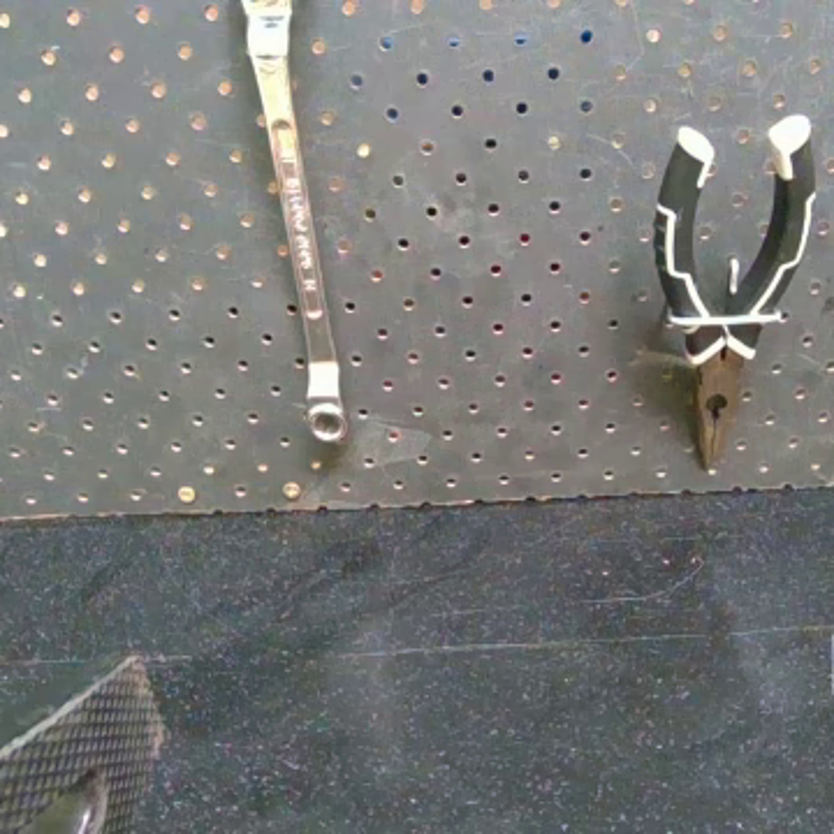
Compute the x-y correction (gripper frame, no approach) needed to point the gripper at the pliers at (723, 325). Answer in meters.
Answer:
right 0.077 m, down 0.028 m
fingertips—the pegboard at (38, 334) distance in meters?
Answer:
about 0.322 m
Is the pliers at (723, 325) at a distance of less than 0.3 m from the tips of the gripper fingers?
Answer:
yes
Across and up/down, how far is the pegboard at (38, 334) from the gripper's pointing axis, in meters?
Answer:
left 0.221 m, down 0.041 m
